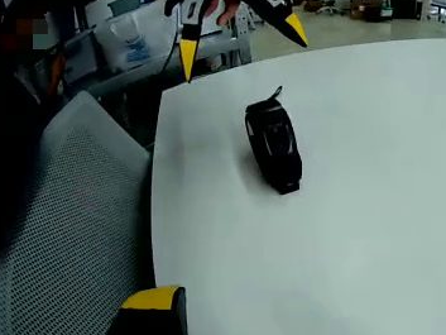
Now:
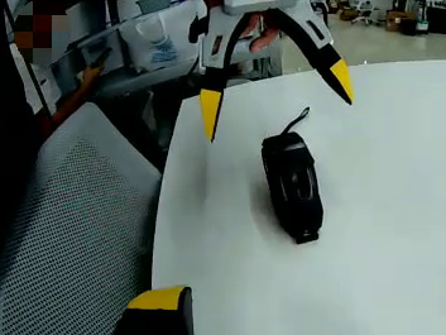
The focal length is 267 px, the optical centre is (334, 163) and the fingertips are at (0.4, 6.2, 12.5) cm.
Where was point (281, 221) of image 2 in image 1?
[264, 175]
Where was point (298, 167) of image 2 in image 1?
[278, 123]
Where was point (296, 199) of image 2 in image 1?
[278, 151]
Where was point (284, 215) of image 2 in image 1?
[267, 169]
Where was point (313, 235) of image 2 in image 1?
[295, 185]
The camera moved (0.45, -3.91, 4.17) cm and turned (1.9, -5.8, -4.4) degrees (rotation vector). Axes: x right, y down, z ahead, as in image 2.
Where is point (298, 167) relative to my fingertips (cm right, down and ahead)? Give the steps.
Same point in image 1: (278, 123)
Lens distortion: small
With the camera's turn undone = (278, 123) rotated by (-1.9, 5.8, 4.4) degrees = (309, 129)
Parallax in y = 129 − 167 = -38 px
Pixels from centre = 129 − 163 = -34 px
Depth = (focal length × move down − pixels from centre × move ahead) ÷ parallax = (267 × (-3.91) − (-34) × 4.17) ÷ (-38) = (-1043.97 − (-141.78)) ÷ (-38) = -902.19 ÷ (-38) = 23.7 cm
Right of the camera = (x − centre x) × depth ÷ focal length = (298 − 334) × 23.7 ÷ 267 = -3.2 cm
Down from the camera = (y − centre y) × depth ÷ focal length = (167 − 163) × 23.7 ÷ 267 = 0.4 cm
Offset = (right, down, depth) − fingertips = (-3.2, 0.4, 23.7) − (0.4, 6.2, 12.5) = (-3.6, -5.8, 11.2) cm
Is that point where the fingertips would close? no
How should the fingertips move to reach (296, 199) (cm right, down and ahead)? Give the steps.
Same point in image 1: (278, 151)
Lens distortion: small
With the camera's turn undone = (278, 151) rotated by (-1.9, 5.8, 4.4) degrees = (306, 157)
Parallax in y = 157 − 199 = -42 px
Pixels from centre = 157 − 163 = -6 px
Depth = (focal length × move down − pixels from centre × move ahead) ÷ parallax = (267 × (-3.91) − (-6) × 4.17) ÷ (-42) = (-1043.97 − (-25.02)) ÷ (-42) = -1018.95 ÷ (-42) = 24.3 cm
Right of the camera ≈ -3.6 cm
Down from the camera ≈ 3.2 cm
Offset = (right, down, depth) − fingertips = (-3.6, 3.2, 24.3) − (0.4, 6.2, 12.5) = (-4.0, -3.0, 11.8) cm
Is that point where the fingertips would close? no
